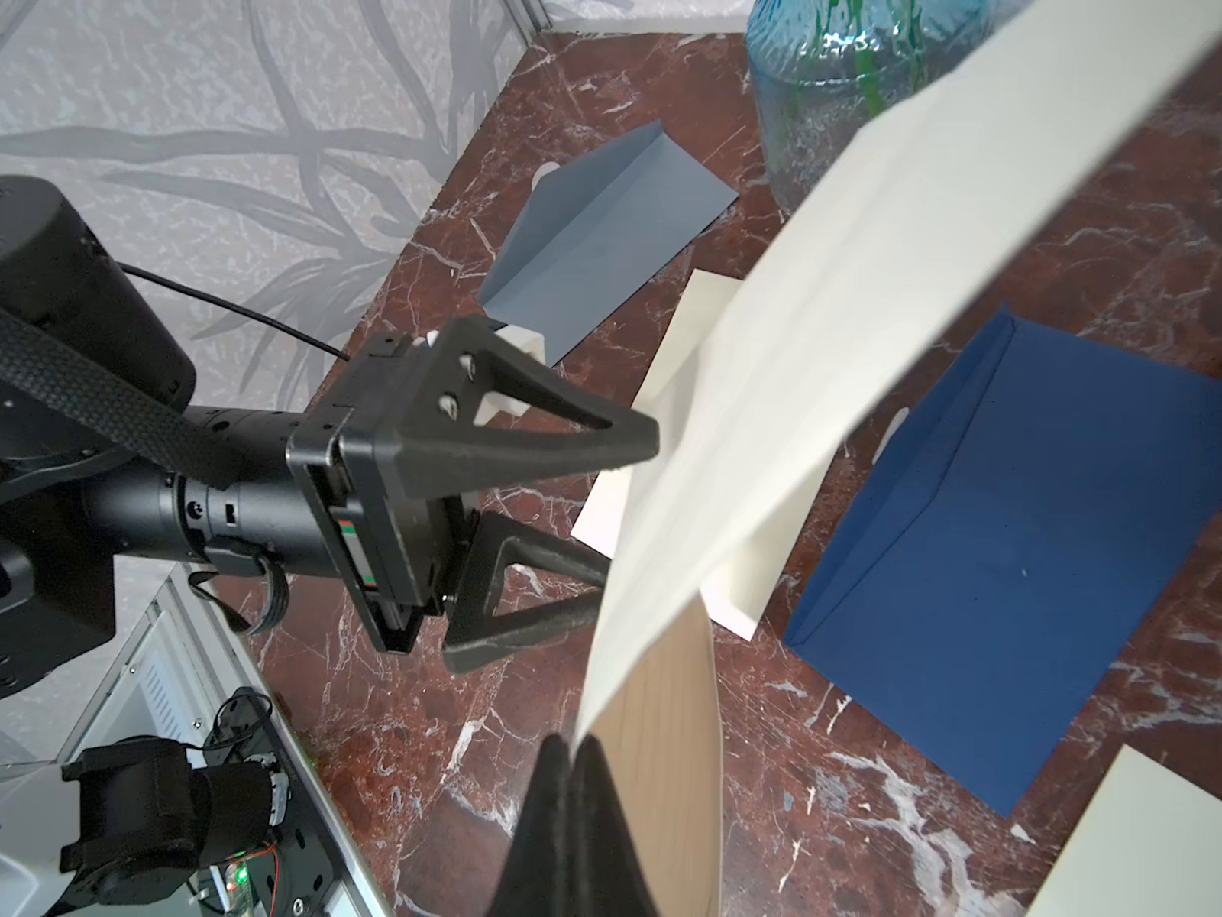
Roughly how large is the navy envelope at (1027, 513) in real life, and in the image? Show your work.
Physical span ≈ 22.1 cm
Edges: (884, 722), (1136, 355)
Span in the image = √((1136 - 884)² + (722 - 355)²) = 445 px
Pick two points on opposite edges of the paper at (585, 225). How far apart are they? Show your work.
Physical span ≈ 12.2 cm
Edges: (542, 178), (641, 285)
Span in the image = √((641 - 542)² + (285 - 178)²) = 146 px
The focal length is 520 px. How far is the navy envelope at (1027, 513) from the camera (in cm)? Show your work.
Depth = focal length × physical span / span in the image = 520 × 22.1 / 445 = 25.8 cm
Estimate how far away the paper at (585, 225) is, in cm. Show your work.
Depth = focal length × physical span / span in the image = 520 × 12.2 / 146 = 43.5 cm
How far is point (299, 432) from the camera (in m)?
0.142
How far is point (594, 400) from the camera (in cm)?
16.6
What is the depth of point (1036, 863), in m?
0.231
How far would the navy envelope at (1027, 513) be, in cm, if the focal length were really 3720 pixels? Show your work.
Depth = focal length × physical span / span in the image = 3720 × 22.1 / 445 = 184.7 cm
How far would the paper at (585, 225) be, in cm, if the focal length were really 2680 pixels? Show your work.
Depth = focal length × physical span / span in the image = 2680 × 12.2 / 146 = 223.9 cm
